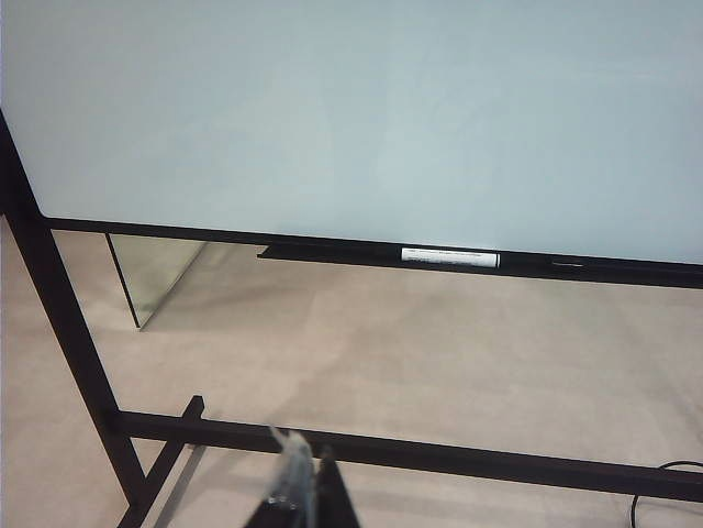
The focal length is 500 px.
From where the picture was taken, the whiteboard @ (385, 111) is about 498 millimeters away.
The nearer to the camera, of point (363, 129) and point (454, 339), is point (363, 129).
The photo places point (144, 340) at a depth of 1515 millimeters.
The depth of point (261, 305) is 1645 millimeters.
